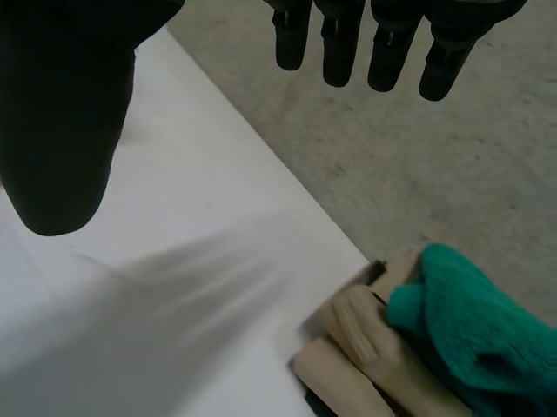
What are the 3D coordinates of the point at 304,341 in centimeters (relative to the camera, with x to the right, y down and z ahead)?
(2.7, 12.9, 32.5)

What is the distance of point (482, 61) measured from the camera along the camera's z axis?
55.5cm

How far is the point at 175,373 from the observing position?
209 mm

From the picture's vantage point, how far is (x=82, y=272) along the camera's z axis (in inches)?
8.33

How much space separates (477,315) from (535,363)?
3.5 centimetres

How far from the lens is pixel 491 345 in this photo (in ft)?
0.644

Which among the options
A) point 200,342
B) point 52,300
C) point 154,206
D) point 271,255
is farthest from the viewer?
point 271,255

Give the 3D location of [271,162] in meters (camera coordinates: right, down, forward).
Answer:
(-0.007, -0.083, 0.653)

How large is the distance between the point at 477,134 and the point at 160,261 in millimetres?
549

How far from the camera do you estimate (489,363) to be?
203 millimetres

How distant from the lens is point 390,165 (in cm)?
63.0

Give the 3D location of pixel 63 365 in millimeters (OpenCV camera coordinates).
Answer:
(-106, 80, 169)

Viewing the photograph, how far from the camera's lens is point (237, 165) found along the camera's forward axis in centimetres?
51.0

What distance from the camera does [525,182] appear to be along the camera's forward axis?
1.801 feet

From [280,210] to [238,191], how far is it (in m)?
0.087

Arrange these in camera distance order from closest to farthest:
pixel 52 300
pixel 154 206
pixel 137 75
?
pixel 52 300 → pixel 154 206 → pixel 137 75

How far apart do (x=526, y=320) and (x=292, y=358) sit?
0.176 meters

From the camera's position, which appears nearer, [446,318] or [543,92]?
[446,318]

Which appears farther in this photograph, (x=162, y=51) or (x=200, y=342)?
(x=162, y=51)

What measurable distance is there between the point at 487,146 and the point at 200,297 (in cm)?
53.4

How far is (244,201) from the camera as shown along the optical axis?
0.442 metres

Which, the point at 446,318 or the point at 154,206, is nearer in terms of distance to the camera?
the point at 446,318

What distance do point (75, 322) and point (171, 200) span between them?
6.25 inches
